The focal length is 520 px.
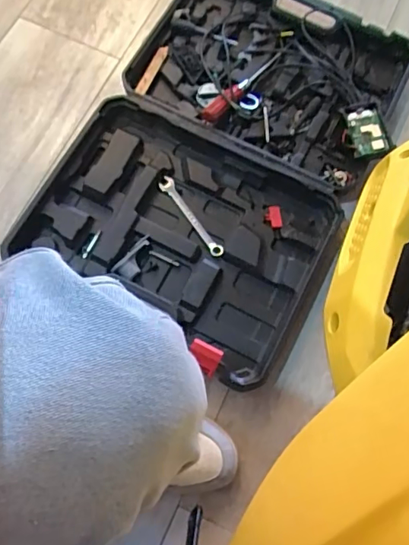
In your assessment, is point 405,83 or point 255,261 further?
point 405,83

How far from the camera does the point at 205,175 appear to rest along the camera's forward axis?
2.767 ft

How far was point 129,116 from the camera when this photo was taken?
83.5 centimetres

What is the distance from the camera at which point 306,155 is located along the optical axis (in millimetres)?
842

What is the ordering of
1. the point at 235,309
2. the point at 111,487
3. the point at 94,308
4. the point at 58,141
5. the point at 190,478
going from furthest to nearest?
the point at 58,141
the point at 235,309
the point at 190,478
the point at 94,308
the point at 111,487

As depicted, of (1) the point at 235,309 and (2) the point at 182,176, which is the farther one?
(2) the point at 182,176

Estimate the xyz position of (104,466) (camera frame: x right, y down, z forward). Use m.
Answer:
(-0.039, 0.075, 0.206)

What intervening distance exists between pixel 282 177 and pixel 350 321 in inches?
14.09

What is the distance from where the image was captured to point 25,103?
87.5 centimetres

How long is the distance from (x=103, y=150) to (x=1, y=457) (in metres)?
0.702

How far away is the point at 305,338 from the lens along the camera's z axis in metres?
0.762

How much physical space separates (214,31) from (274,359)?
1.863ft

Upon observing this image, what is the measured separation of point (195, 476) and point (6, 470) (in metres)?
0.498

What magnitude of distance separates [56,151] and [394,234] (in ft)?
1.868

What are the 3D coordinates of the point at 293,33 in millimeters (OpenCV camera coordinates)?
(154, -417, 898)

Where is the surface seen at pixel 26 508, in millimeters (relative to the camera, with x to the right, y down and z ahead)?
(-66, 88, 198)

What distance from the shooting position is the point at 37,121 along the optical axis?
34.43 inches

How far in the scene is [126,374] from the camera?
0.219m

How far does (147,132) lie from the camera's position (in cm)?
84.8

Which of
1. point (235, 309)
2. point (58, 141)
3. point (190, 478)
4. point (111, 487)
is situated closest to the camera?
point (111, 487)

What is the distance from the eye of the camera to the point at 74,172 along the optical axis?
2.674 feet

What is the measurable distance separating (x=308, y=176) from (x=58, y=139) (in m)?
0.412
